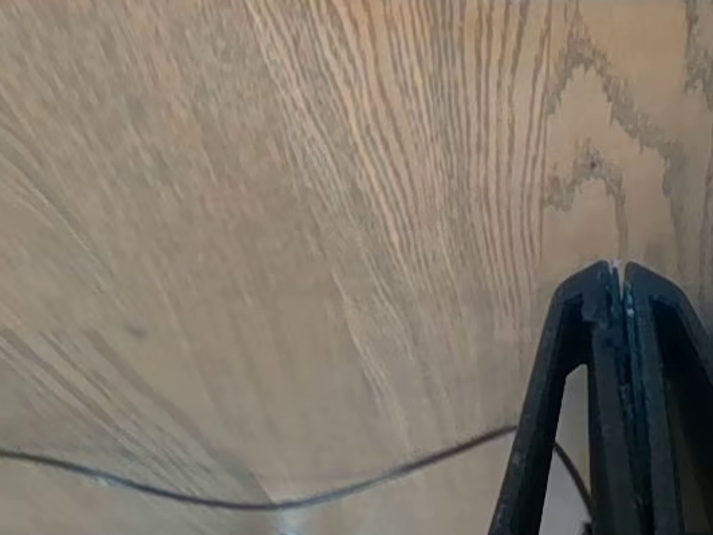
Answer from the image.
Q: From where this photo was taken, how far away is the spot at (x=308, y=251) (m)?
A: about 0.542 m
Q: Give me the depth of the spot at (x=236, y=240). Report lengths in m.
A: about 0.539 m
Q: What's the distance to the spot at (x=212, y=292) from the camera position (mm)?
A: about 588 mm
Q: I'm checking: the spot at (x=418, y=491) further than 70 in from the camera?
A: no
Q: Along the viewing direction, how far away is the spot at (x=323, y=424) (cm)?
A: about 73.4 cm
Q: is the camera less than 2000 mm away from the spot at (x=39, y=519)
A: yes
